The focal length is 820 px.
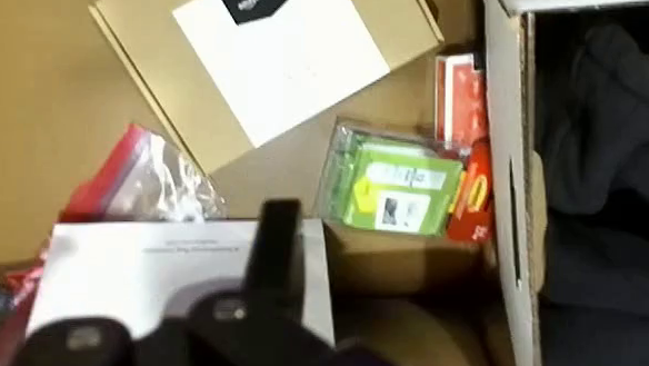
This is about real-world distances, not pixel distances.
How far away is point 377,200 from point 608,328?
234mm

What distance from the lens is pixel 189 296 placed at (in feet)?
2.164

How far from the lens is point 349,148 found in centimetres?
69.3

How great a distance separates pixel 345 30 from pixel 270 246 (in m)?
0.532

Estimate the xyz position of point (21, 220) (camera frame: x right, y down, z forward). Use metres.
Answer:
(-0.261, 0.032, 0.727)

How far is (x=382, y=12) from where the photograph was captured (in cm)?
64.8

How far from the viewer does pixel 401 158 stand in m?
0.693

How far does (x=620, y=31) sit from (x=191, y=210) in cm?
39.9

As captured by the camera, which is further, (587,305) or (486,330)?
(486,330)

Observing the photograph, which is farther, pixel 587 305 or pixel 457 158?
pixel 457 158

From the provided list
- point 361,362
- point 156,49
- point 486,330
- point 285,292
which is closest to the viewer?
point 361,362

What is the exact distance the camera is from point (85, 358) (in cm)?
10.4

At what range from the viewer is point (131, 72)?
644 millimetres

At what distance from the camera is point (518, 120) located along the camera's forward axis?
1.559 ft

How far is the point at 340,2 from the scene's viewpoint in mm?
645

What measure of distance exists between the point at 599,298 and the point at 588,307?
0.011 meters

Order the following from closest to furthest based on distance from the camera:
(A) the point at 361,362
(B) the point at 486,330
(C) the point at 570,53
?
(A) the point at 361,362
(C) the point at 570,53
(B) the point at 486,330

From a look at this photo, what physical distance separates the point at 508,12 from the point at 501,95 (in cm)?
9.8

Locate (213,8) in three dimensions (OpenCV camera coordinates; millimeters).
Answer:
(-86, -138, 643)

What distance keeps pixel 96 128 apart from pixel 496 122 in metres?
0.335

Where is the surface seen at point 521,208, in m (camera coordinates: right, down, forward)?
(0.123, 0.016, 0.503)

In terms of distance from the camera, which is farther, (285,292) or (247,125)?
(247,125)

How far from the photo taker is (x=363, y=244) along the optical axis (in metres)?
0.739
